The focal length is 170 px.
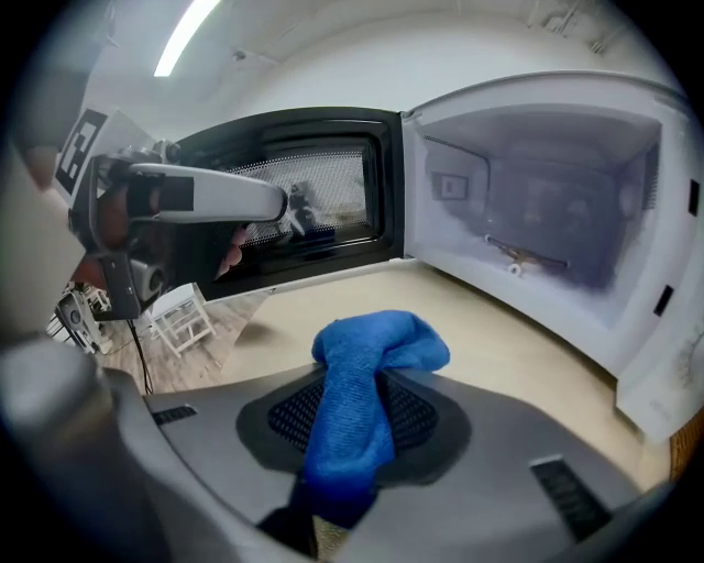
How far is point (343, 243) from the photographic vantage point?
0.827 ft

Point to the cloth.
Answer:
[363,373]

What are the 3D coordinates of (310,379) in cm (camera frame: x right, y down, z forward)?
(-2.3, 5.1, 7.9)

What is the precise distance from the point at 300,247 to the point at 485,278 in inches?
10.01

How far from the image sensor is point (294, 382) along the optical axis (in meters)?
0.07

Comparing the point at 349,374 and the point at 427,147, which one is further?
the point at 427,147

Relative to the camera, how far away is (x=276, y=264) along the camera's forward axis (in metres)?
0.23

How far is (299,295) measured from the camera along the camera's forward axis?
241 millimetres

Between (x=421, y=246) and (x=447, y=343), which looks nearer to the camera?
(x=447, y=343)

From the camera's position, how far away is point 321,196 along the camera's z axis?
22.0 centimetres

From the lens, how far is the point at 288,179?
195 mm

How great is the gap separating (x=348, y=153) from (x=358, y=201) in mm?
72

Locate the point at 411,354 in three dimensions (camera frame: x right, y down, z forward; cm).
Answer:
(3.7, 4.7, 10.0)

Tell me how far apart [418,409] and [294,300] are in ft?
0.68

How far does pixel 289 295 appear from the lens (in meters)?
0.24

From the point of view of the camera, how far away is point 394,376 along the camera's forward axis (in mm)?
82

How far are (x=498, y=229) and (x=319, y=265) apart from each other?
16.53 inches

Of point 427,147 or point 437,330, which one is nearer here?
point 437,330
